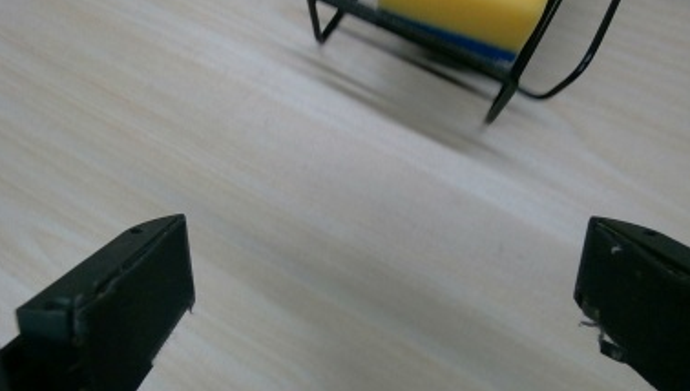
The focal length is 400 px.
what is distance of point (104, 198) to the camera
21 centimetres

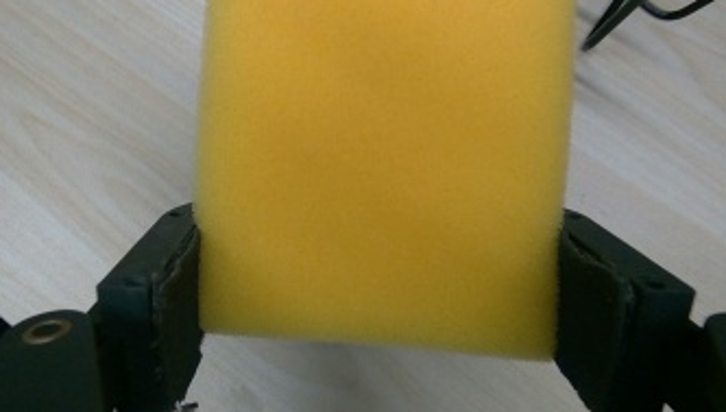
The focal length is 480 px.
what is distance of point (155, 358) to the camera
7 centimetres

